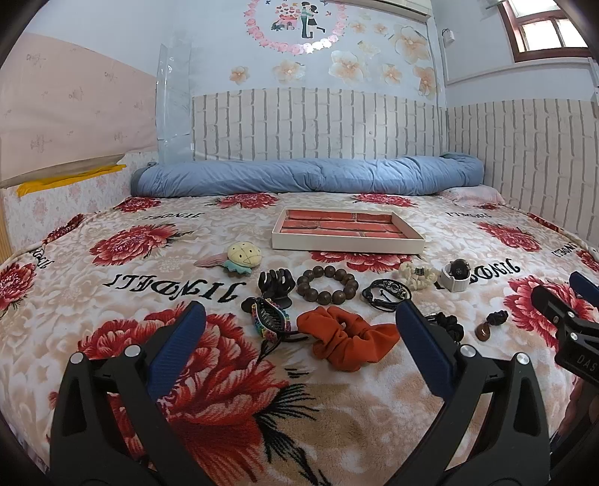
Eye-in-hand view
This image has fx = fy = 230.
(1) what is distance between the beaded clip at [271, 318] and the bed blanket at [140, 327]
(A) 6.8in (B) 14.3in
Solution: (A) 6.8in
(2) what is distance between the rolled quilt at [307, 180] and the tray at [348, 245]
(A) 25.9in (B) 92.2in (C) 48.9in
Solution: (A) 25.9in
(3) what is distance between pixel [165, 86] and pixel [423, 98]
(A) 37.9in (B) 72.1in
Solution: (B) 72.1in
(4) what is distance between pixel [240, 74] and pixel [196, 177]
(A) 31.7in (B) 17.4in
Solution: (A) 31.7in
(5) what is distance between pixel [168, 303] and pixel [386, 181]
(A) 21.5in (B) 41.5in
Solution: (B) 41.5in
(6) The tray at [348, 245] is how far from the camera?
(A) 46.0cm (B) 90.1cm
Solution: (A) 46.0cm
